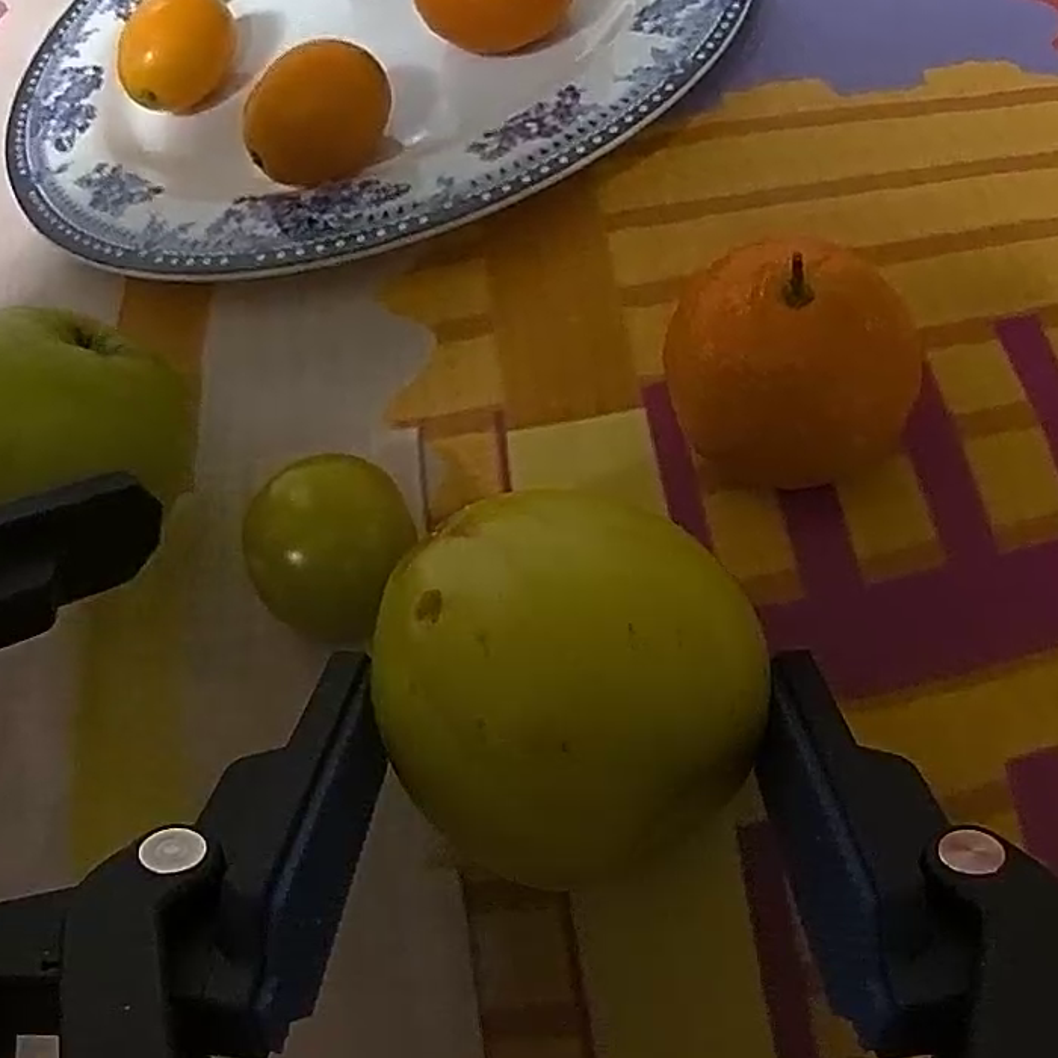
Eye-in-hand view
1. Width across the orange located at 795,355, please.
4.1cm
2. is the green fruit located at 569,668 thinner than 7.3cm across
yes
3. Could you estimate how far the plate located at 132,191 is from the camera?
20.8cm
